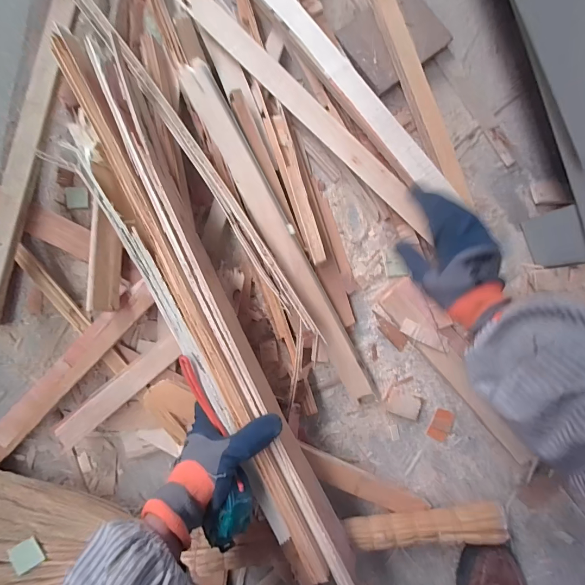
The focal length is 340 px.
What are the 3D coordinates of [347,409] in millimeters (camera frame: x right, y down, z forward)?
(80, 169, 496)

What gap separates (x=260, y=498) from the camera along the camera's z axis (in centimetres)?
37.5

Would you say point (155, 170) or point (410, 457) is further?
point (410, 457)

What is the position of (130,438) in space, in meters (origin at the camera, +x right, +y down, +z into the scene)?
(-0.216, 0.195, 0.462)

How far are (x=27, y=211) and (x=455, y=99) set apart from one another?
2.102 feet

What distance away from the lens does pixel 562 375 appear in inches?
10.77

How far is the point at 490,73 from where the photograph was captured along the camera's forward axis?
545mm

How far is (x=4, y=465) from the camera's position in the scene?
43.3 centimetres

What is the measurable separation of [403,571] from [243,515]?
0.314 meters

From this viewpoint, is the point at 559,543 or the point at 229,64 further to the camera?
the point at 559,543

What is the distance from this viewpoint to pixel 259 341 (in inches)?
18.88

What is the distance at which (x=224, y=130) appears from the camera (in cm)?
41.5

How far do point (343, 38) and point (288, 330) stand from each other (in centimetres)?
44.9

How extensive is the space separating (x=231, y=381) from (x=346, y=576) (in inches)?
9.66

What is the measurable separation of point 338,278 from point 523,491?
431 millimetres

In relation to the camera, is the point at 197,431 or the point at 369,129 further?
the point at 369,129

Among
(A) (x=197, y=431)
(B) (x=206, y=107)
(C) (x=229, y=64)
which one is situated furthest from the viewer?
(C) (x=229, y=64)

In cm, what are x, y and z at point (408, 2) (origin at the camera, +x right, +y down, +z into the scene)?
(17.7, -44.4, 50.6)

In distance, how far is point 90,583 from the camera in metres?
0.255

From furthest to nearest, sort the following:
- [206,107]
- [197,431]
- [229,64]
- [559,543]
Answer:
[559,543]
[229,64]
[206,107]
[197,431]

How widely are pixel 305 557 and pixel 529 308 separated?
1.104ft

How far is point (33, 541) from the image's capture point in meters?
0.403

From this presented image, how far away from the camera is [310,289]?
17.50 inches
